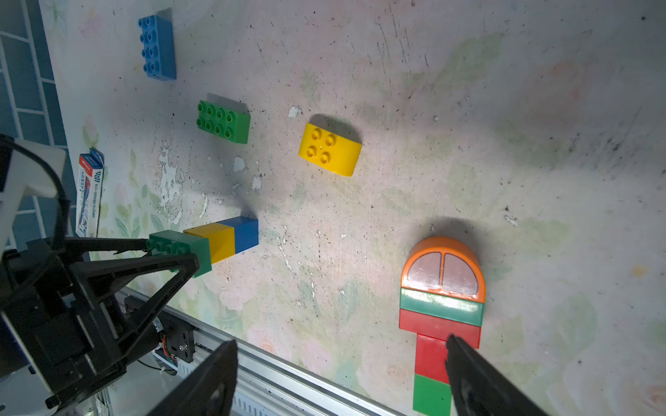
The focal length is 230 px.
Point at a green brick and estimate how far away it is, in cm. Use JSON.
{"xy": [225, 123], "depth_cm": 27.3}
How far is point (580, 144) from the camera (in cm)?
16.3
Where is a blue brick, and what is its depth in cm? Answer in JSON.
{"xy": [156, 28], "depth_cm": 29.6}
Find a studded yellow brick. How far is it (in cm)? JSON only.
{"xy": [327, 149], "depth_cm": 22.4}
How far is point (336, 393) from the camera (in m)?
0.29
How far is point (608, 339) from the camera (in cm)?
17.3
